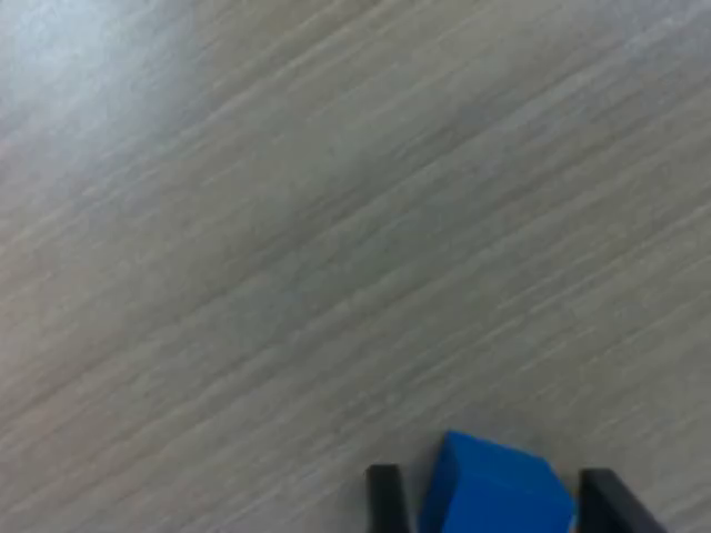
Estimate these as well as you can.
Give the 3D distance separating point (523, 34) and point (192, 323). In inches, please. It comes to 4.0in.
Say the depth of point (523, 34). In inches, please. The camera is 6.1in from point (523, 34).
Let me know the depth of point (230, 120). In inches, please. Point (230, 120) sits about 6.2in away.
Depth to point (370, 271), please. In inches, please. Roughly 6.4in from the viewpoint.
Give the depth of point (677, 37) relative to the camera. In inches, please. It's about 6.1in away.
